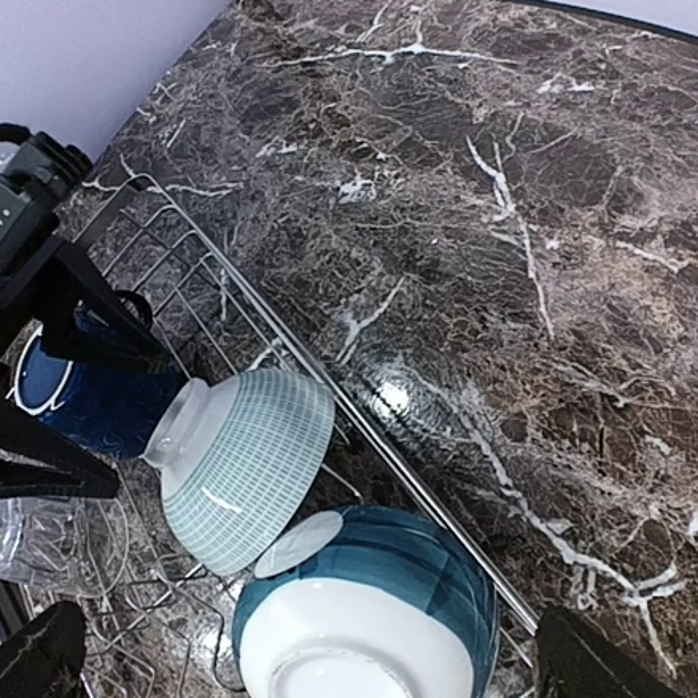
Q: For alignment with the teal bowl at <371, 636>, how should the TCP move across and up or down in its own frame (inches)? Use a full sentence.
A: In the tool frame, pointing the fingers straight at the teal bowl at <371, 636> calls for a shift of 0.8 in to the right and 2.7 in down.
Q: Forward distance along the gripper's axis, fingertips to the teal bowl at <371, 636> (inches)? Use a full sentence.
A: Depth-wise, along the approach, the teal bowl at <371, 636> lies in front of the fingers by 2.0 in.
